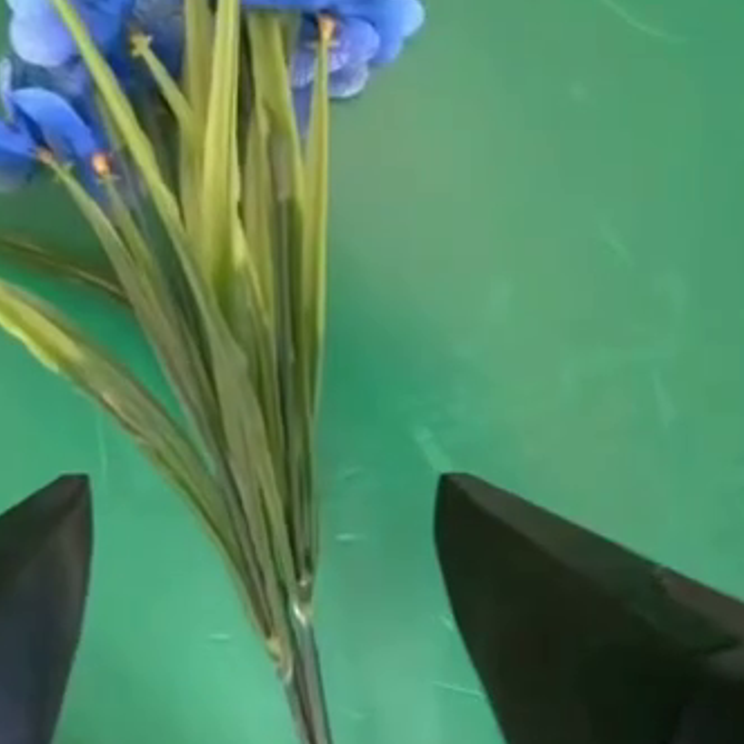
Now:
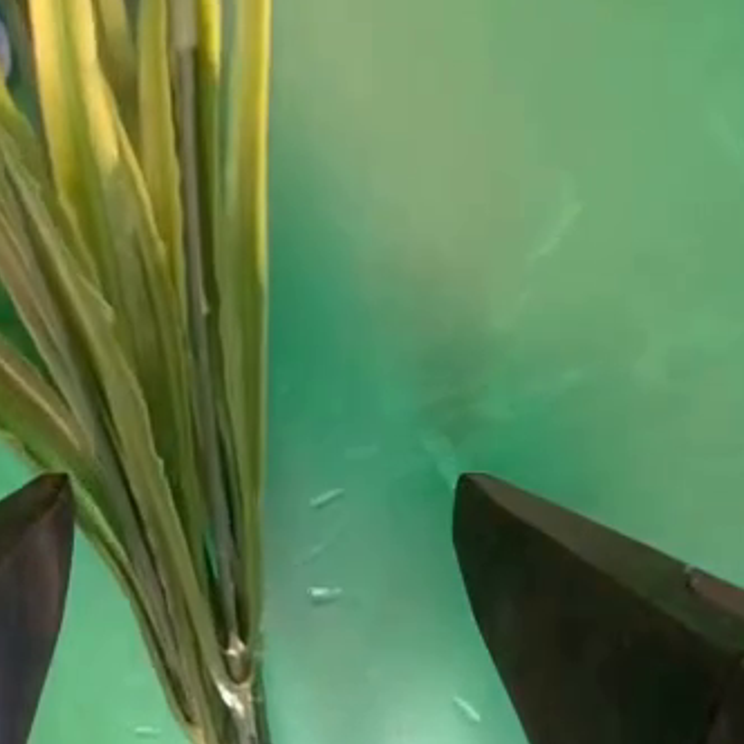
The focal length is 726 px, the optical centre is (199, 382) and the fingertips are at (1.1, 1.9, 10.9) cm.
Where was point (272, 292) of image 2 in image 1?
[325, 345]
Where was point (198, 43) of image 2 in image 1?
[290, 197]
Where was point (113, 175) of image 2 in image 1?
[239, 274]
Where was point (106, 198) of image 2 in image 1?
[235, 288]
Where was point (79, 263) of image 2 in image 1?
[220, 327]
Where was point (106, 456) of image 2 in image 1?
[211, 450]
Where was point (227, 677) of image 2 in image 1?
[298, 600]
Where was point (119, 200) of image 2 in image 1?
[242, 289]
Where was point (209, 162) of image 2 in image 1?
[295, 268]
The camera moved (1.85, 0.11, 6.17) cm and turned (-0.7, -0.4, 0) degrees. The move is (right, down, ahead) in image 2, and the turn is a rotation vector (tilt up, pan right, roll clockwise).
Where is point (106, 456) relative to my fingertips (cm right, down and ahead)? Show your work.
In image 1: (211, 450)
Lens distortion: small
With the camera's turn undone = (211, 450) rotated by (0.7, 0.4, 0) degrees = (216, 441)
Shift in x = 216 - 106 = 110 px
Pixels from centre = 216 - 199 = 17 px
Depth = (focal length * move right - pixels from centre * move ahead) / shift = (726 * 1.85 - 17 * 6.17) / 110 = (1343.1 - 104.89) / 110 = 1238.21 / 110 = 11.3 cm
Right of the camera = (x - centre x) * depth / focal length = (106 - 199) * 11.3 / 726 = -1.4 cm
Down from the camera = (y - centre y) * depth / focal length = (456 - 382) * 11.3 / 726 = 1.2 cm
From the fingertips = (right, down, depth) - fingertips = (-1.4, 1.2, 11.3) - (1.1, 1.9, 10.9) = (-2.5, -0.7, 0.4) cm
Is that point where the fingertips would close? maybe
